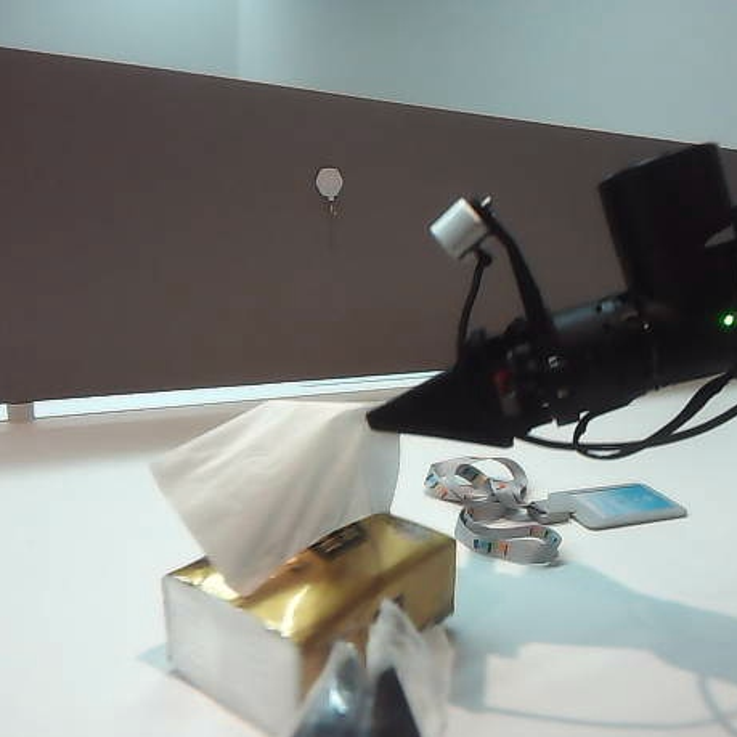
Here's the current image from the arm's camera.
Query: Would the gripper have to move left or right to meet the pack at <312, 604>? Tell me briefly.
Result: Left, judging by the image.
Query: How far forward along the gripper's pointing direction does the pack at <312, 604> sit relative to the gripper's fingertips? Tell me briefly.
Result: Something like 189 millimetres.
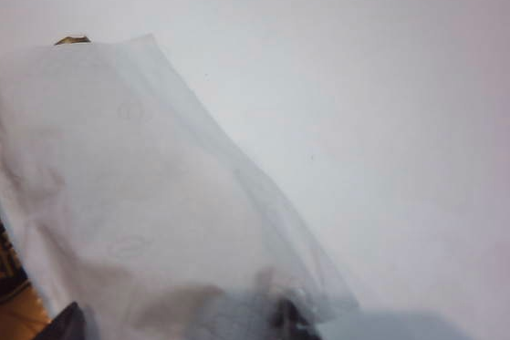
Query: Would the gripper have to move left or right to meet the tissue at <137, 202>? Tell me briefly.
Result: Left, judging by the image.
Query: How far forward along the gripper's pointing direction does the tissue at <137, 202> sit relative to the gripper's fingertips? Tell me briefly.
Result: Something like 27 millimetres.
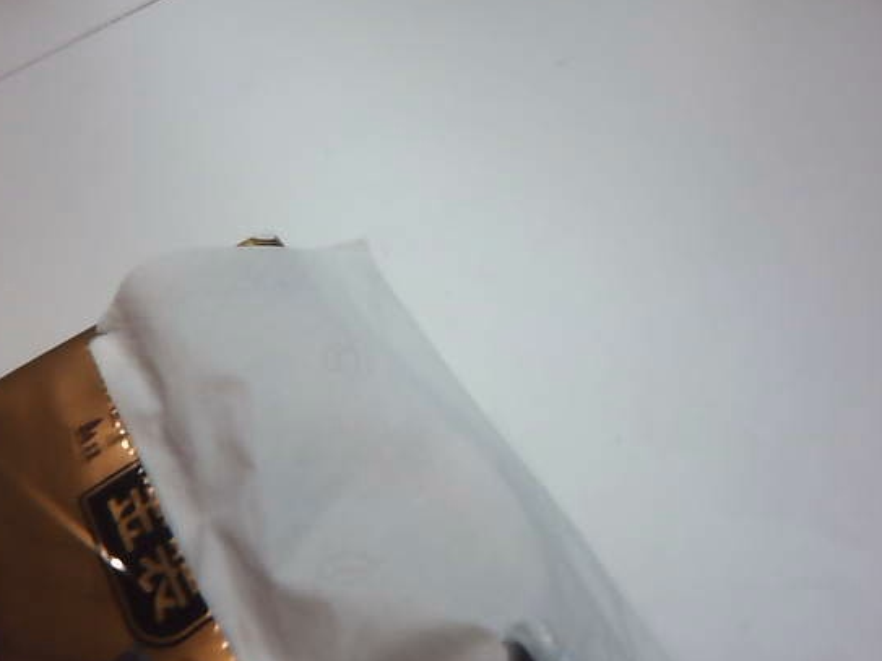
Query: Would the gripper have to move left or right to meet the box at <36, 548>? Tell me briefly.
Result: Left, judging by the image.
Query: How far forward along the gripper's pointing direction does the tuft at <346, 497> sit relative to the gripper's fingertips? Tell me briefly.
Result: Something like 41 millimetres.
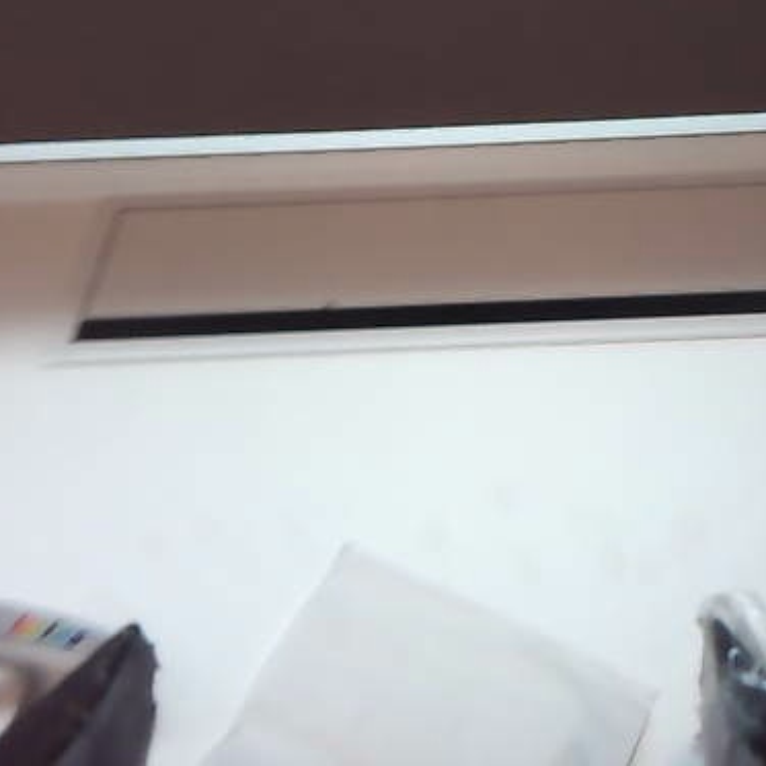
Query: How far forward along the gripper's pointing direction does the tissue at <436, 674> sit relative to the gripper's fingertips? Tell me briefly.
Result: Something like 152 millimetres.
